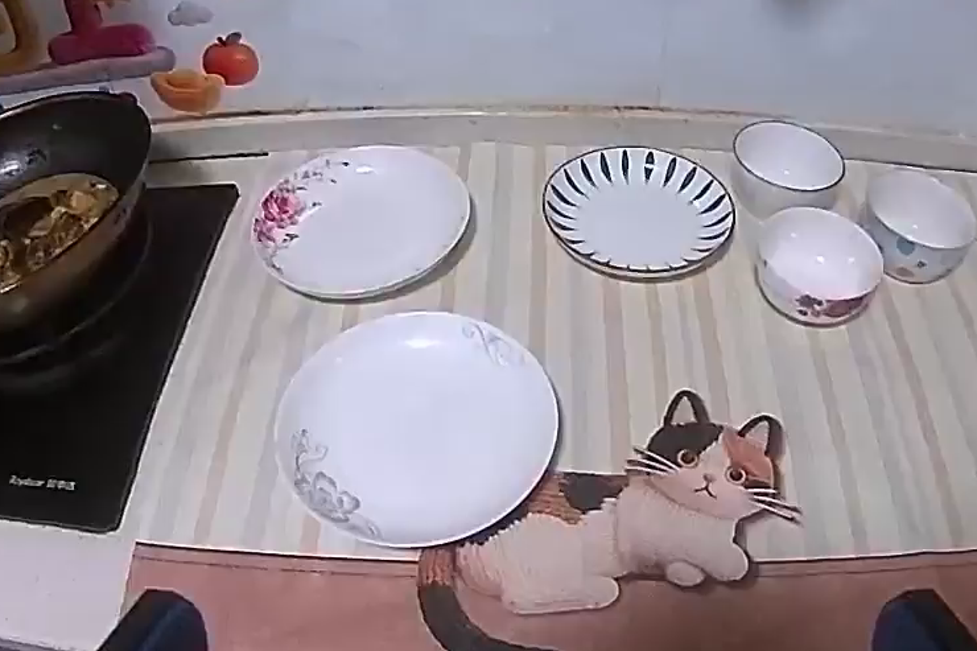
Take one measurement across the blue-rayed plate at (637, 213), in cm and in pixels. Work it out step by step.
Real span ≈ 18.9 cm
Edges: (543, 213), (736, 213)
Span in pixels = 736 - 543 = 193 px
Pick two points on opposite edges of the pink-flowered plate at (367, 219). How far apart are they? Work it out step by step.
Real span ≈ 21.4 cm
Edges: (251, 234), (472, 213)
Span in pixels = √((472 - 251)² + (234 - 213)²) = 222 px
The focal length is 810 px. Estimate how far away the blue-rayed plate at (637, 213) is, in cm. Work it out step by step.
Depth = focal length × real span / span in pixels = 810 × 18.9 / 193 = 79.3 cm
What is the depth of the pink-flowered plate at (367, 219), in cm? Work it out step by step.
Depth = focal length × real span / span in pixels = 810 × 21.4 / 222 = 78.1 cm
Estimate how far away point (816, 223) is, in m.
0.696
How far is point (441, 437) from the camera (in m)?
0.609
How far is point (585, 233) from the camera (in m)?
0.755
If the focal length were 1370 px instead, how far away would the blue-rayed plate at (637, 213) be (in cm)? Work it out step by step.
Depth = focal length × real span / span in pixels = 1370 × 18.9 / 193 = 134.2 cm
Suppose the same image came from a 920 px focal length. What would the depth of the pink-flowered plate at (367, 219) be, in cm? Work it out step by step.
Depth = focal length × real span / span in pixels = 920 × 21.4 / 222 = 88.7 cm
